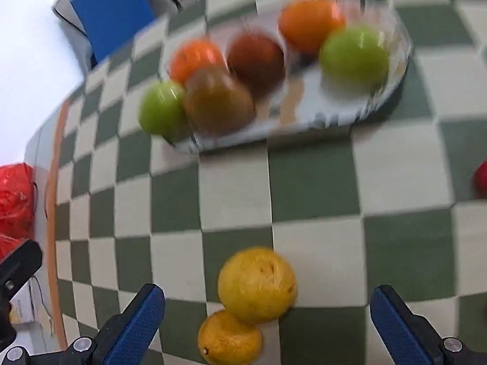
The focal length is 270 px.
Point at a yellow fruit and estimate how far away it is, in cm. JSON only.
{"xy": [257, 287], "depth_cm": 19.2}
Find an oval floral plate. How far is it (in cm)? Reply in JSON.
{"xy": [308, 103], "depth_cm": 23.3}
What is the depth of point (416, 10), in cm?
20.0
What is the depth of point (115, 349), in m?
0.07
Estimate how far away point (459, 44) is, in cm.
18.2
